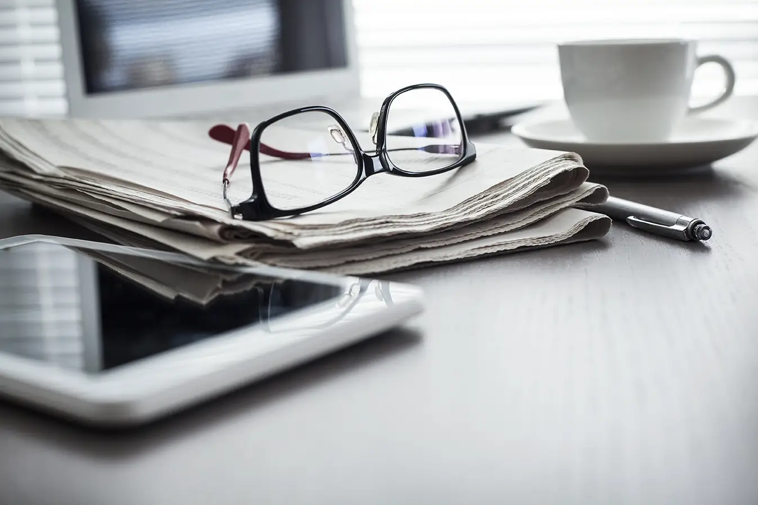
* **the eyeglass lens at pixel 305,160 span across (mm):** 54
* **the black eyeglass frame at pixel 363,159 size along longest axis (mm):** 131
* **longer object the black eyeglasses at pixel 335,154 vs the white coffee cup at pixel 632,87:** black eyeglasses
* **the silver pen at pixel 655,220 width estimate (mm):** 12
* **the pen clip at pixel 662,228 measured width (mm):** 6
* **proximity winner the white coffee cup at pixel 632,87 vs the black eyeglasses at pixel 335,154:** black eyeglasses
